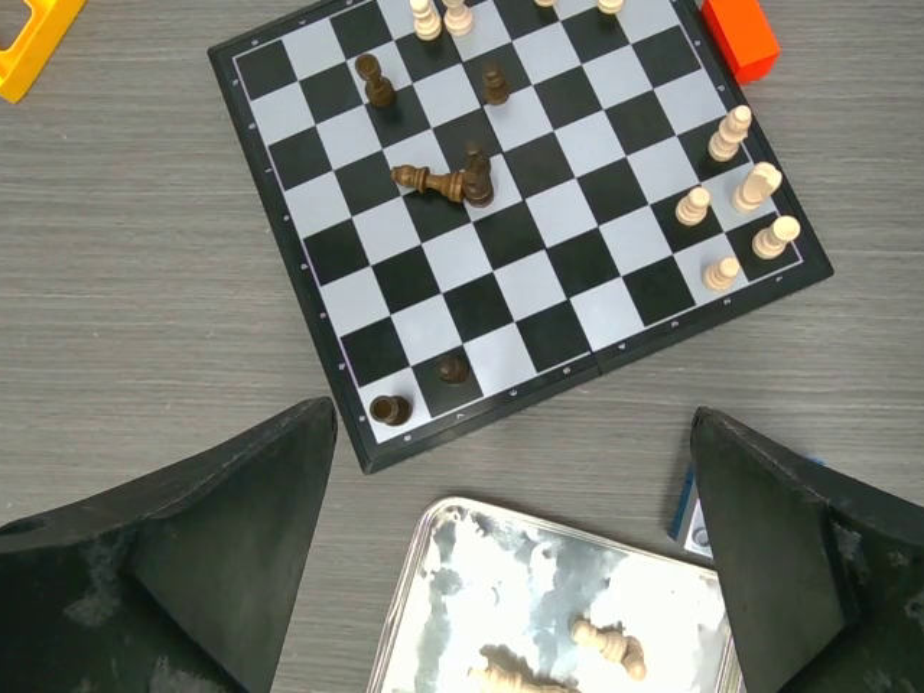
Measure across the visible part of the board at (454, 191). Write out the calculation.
Actual size ≈ 28.1 cm
Edges: (286, 262), (729, 76)
Apparent size = √((729 − 286)² + (262 − 76)²) = 480 px
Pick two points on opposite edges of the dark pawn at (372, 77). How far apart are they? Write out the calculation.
Actual size ≈ 3.1 cm
Edges: (361, 55), (387, 105)
Apparent size = √((387 − 361)² + (105 − 55)²) = 56 px
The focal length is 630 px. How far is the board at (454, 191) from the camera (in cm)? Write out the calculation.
Distance from the camera = focal length × actual size ÷ apparent size = 630 × 28.1 ÷ 480 = 36.9 cm
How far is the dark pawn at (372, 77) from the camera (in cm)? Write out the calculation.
Distance from the camera = focal length × actual size ÷ apparent size = 630 × 3.1 ÷ 56 = 34.9 cm
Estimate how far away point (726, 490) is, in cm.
12.3
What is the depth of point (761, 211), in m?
0.352
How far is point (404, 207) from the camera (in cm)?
36.3
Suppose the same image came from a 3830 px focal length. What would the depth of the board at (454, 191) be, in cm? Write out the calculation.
Distance from the camera = focal length × actual size ÷ apparent size = 3830 × 28.1 ÷ 480 = 224.2 cm
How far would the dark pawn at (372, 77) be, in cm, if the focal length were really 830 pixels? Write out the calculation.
Distance from the camera = focal length × actual size ÷ apparent size = 830 × 3.1 ÷ 56 = 45.9 cm
